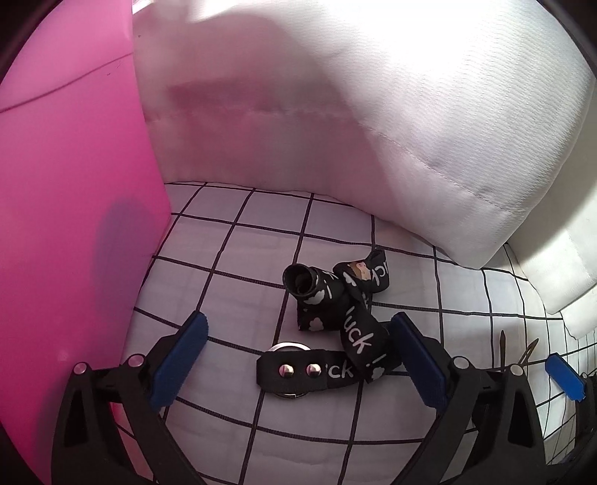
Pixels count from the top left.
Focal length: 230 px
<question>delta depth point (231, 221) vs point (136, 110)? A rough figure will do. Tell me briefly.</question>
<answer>Close to 76 millimetres.</answer>
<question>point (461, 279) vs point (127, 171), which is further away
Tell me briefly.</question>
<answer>point (461, 279)</answer>
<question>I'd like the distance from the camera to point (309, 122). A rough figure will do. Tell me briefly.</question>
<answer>127 millimetres.</answer>
